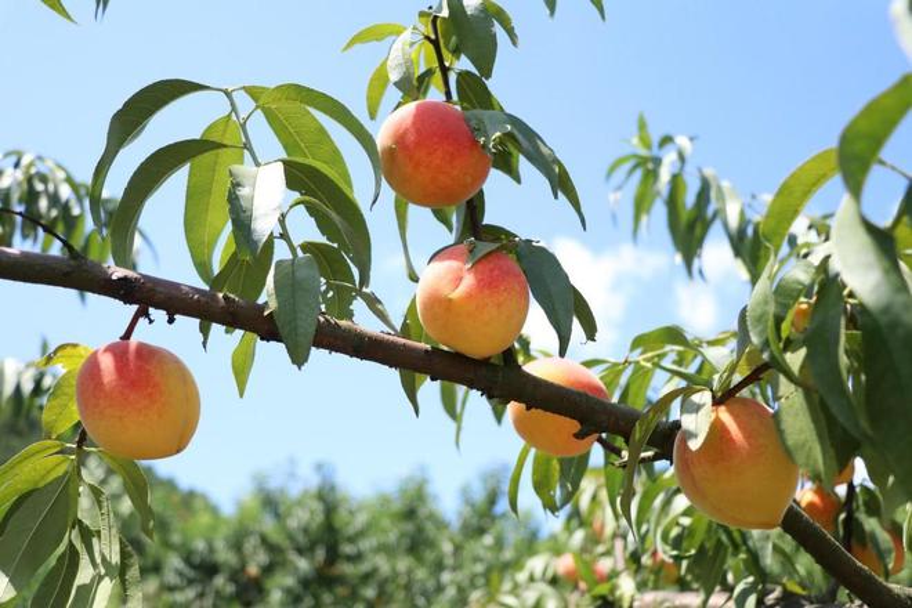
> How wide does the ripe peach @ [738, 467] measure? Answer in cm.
7.0 cm
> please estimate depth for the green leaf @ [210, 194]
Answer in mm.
993 mm
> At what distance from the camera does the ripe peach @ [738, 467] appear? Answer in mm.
865 mm
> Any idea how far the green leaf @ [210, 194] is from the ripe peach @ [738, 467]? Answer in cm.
36.9 cm
